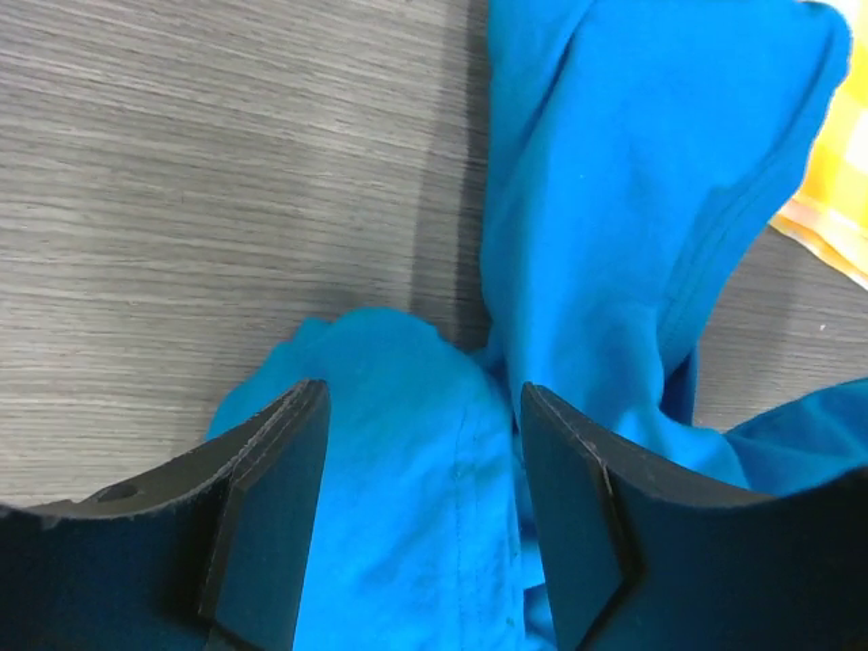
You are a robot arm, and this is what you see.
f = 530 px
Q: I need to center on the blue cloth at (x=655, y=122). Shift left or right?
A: Right.
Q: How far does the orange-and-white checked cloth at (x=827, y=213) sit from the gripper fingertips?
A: 24.3 cm.
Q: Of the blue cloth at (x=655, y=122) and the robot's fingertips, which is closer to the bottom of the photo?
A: The robot's fingertips.
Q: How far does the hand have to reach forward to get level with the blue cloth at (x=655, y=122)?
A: 8.6 cm.
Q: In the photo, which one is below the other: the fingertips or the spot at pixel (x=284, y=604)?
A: The spot at pixel (x=284, y=604).
